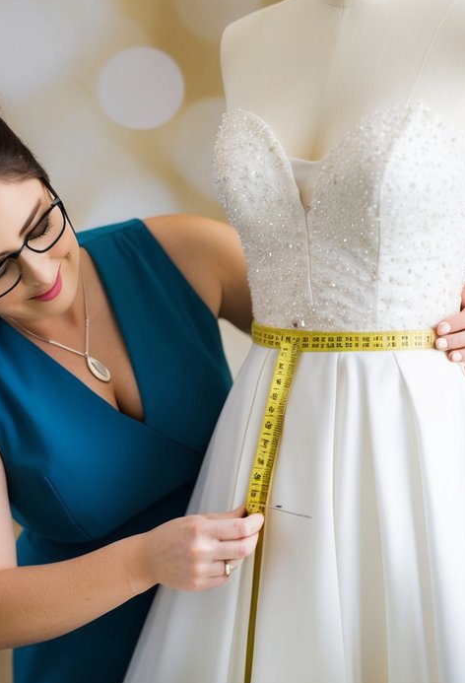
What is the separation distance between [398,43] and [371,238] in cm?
28

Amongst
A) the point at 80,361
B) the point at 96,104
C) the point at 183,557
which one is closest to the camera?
the point at 183,557

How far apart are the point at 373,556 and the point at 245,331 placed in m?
0.67

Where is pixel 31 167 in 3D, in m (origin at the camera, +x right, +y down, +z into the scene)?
(-0.31, -0.26, 1.72)

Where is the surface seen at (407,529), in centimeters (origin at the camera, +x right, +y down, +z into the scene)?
(23, 25, 151)

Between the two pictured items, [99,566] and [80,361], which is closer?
[99,566]

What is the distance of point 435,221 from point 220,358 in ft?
1.91

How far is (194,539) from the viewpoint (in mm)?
1478

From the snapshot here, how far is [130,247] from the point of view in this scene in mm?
1988

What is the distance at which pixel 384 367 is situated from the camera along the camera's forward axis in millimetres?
1555

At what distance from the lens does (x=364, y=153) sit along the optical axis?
152cm

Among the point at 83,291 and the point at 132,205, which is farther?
the point at 132,205

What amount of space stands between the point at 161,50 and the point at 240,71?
95cm

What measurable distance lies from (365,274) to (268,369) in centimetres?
20

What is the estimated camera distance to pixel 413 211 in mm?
1532

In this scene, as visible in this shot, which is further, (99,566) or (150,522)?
(150,522)

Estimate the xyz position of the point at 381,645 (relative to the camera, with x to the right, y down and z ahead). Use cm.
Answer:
(20, 41, 154)

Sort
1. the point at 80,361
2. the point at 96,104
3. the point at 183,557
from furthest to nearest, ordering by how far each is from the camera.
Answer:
the point at 96,104 → the point at 80,361 → the point at 183,557

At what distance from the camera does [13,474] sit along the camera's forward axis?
5.91 feet

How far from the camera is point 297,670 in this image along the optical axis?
152 cm

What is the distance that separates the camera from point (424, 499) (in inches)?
59.8

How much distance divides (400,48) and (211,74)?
1173 millimetres

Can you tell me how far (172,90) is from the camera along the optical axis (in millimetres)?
2690
